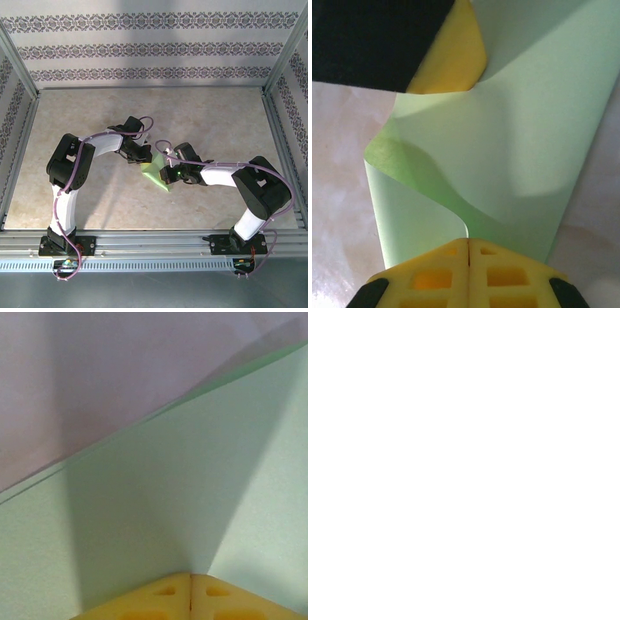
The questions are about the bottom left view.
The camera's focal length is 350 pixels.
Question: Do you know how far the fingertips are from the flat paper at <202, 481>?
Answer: 32 mm

